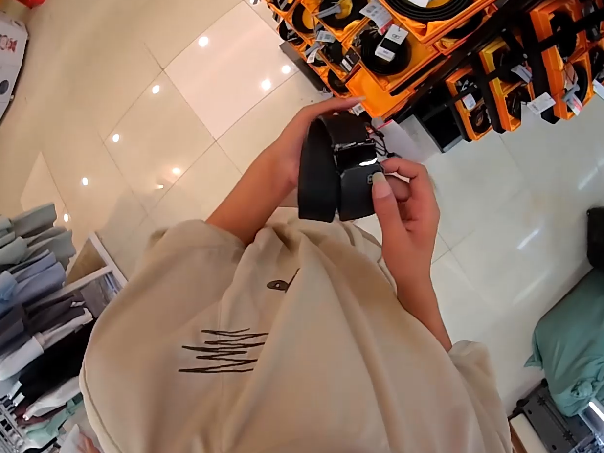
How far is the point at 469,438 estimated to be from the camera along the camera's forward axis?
0.655ft

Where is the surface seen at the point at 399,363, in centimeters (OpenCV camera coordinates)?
(9.2, 13.2, 25.9)

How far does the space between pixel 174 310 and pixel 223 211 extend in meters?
0.166

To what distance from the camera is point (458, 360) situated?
1.199 ft

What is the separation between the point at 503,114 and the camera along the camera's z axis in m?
0.740

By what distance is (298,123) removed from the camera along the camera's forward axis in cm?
32.2

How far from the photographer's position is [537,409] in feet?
4.309

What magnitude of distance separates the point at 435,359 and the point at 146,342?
279mm

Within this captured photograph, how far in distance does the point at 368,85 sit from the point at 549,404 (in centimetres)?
221.7

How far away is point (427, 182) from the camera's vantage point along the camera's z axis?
25.6 centimetres

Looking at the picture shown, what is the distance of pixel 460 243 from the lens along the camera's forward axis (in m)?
1.400

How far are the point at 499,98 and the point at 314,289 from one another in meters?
0.841

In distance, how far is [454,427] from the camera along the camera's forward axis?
8.05 inches

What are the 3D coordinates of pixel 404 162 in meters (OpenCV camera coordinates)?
(0.091, -0.059, 0.257)

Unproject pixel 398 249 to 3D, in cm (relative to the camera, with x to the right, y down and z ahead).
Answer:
(8.9, 2.1, 27.1)

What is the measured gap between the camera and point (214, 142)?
1.469m
